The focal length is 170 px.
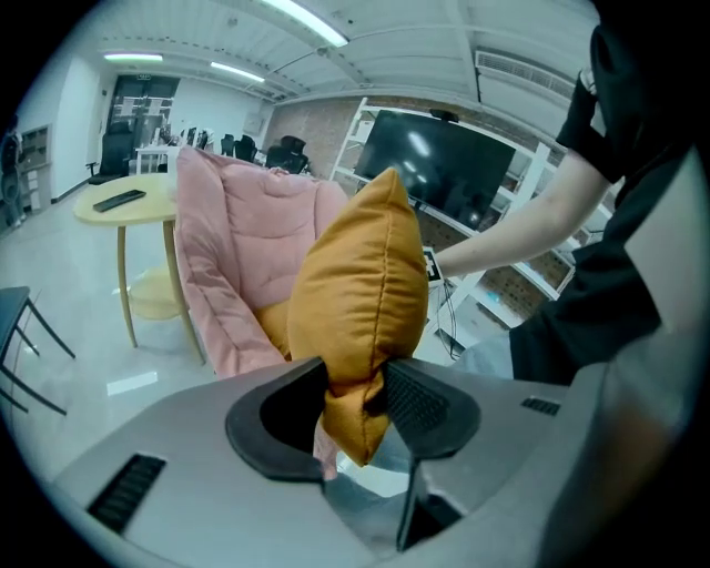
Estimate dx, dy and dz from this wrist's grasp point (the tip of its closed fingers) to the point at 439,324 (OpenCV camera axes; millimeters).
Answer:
(855, 387, 1389)

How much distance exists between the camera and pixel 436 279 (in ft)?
0.812

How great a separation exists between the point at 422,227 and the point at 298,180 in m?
1.863

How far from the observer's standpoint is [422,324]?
9.3 cm

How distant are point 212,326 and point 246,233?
314mm

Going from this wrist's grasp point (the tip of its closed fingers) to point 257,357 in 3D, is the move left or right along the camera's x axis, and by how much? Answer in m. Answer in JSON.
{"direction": "left", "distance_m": 0.166}

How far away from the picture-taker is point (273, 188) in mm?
451

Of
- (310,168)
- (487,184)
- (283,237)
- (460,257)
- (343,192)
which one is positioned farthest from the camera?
(310,168)

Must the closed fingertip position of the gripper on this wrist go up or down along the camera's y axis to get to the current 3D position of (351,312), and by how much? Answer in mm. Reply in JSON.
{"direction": "up", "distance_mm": 37}

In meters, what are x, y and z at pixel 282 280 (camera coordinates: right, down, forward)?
(-0.247, 0.001, 0.565)

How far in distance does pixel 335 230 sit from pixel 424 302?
68 mm

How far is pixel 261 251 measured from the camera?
488mm

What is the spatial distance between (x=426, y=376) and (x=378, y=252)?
0.065 m

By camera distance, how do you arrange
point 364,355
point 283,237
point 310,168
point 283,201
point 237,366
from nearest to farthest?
point 364,355, point 237,366, point 283,201, point 283,237, point 310,168

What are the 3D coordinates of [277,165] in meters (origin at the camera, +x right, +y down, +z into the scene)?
(-0.766, -1.181, 1.444)

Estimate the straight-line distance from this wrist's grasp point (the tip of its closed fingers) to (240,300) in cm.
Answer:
32.6

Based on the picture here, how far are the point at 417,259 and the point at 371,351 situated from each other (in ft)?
0.185

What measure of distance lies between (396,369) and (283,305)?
0.444 metres

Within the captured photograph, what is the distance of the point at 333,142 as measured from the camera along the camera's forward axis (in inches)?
99.37

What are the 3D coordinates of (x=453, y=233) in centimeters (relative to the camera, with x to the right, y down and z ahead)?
(122.7, -56.3, 180.5)

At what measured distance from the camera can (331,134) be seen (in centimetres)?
251.4

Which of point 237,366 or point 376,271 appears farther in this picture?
point 237,366

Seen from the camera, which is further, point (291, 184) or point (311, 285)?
point (291, 184)

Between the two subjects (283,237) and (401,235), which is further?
(283,237)

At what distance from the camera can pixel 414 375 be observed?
67mm

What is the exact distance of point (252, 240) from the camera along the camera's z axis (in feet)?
1.507

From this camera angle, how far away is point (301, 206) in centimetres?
56.7
